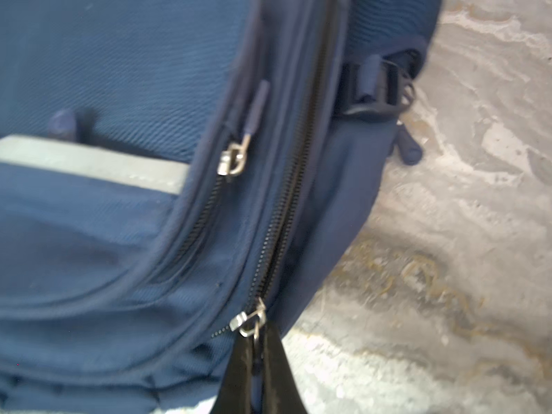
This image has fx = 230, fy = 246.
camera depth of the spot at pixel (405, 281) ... 16.0 centimetres
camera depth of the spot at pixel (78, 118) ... 8.2 centimetres
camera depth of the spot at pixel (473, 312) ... 15.1 centimetres
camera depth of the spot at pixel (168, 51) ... 7.9 centimetres
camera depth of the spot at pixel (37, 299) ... 6.8 centimetres
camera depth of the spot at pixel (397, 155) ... 18.0 centimetres
